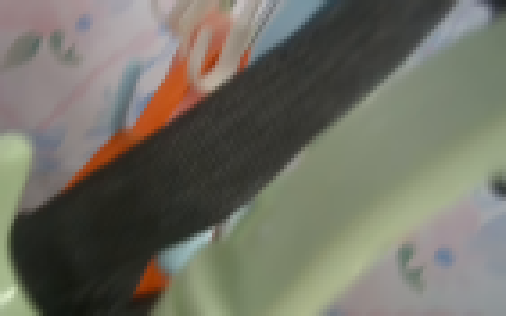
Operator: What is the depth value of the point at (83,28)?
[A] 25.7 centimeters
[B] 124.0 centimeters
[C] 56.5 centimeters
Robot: C
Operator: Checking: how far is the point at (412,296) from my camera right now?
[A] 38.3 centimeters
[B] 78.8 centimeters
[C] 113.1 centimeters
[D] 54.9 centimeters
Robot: B
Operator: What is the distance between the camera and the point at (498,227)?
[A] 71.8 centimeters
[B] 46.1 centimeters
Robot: A
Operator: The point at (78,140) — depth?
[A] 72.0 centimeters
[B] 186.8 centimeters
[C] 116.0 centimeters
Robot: A
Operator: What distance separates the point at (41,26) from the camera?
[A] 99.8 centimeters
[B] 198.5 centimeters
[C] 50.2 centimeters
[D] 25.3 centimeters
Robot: C
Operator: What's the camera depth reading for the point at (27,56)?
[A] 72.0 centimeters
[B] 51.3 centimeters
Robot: B
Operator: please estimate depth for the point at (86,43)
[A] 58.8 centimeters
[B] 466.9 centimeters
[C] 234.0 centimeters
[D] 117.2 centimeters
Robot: A
